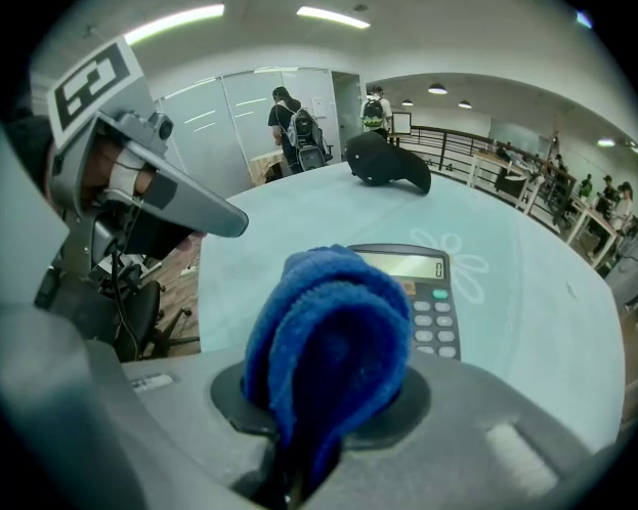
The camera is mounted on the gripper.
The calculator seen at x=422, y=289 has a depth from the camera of 12.3 cm.
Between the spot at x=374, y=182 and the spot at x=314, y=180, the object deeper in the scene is the spot at x=314, y=180.
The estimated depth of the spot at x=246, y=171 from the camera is 254.0 cm.
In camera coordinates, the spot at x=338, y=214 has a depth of 30.3 cm.
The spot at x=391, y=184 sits 39.4 cm from the camera.
